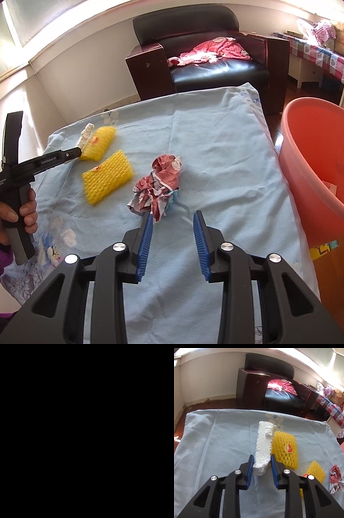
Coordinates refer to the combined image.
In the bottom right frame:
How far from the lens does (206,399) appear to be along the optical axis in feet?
3.446

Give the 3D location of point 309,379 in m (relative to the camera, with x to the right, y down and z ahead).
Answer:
(1.103, -1.239, 1.239)

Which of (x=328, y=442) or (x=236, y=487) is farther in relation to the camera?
(x=328, y=442)

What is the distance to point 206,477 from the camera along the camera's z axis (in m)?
0.094

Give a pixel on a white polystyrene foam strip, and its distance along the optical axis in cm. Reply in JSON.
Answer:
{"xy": [264, 444], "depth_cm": 12.6}

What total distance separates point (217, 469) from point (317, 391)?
1.895m

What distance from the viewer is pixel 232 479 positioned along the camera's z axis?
6.2 cm

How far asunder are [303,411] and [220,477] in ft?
3.548

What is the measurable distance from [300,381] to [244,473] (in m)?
1.878

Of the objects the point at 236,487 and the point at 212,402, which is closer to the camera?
the point at 236,487

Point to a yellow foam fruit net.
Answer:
[284, 447]

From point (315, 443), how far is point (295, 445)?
102 mm

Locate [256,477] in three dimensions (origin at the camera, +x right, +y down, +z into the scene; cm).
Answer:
(-0.5, 7.0, 11.5)

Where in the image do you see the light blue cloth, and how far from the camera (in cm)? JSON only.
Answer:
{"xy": [217, 439], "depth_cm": 14.5}

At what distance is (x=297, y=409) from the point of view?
82.3cm

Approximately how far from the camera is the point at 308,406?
2.815 ft

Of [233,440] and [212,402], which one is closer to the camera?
[233,440]

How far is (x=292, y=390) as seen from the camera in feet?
2.983

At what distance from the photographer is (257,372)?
1.883 ft

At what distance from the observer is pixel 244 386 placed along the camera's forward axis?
0.522 meters
